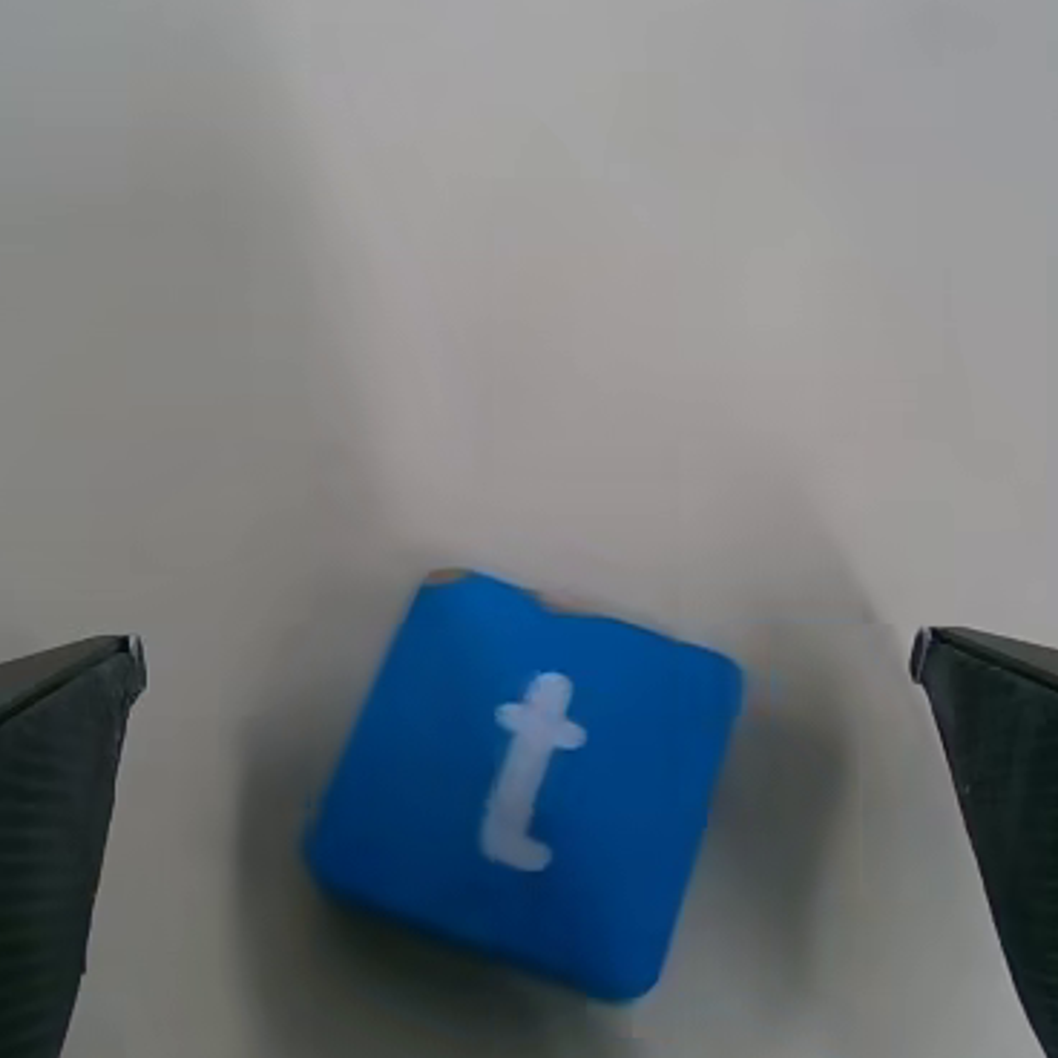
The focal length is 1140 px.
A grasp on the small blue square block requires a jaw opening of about 3.1 centimeters.
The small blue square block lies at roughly 9.5 centimeters from the camera.
